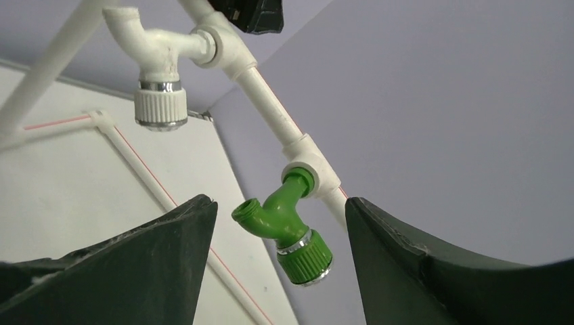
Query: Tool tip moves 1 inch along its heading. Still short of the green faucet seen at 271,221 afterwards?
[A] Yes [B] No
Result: [B] No
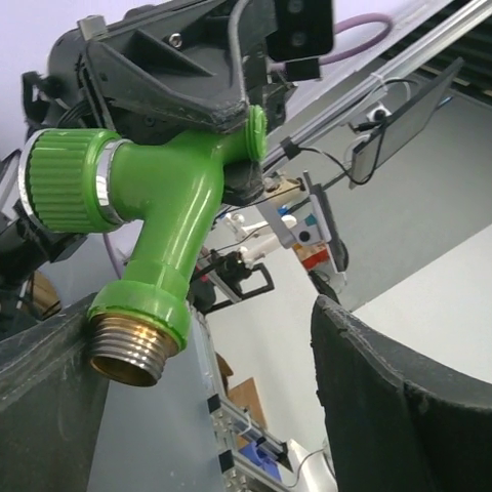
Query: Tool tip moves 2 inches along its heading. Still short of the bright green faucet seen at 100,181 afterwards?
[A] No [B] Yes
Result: [A] No
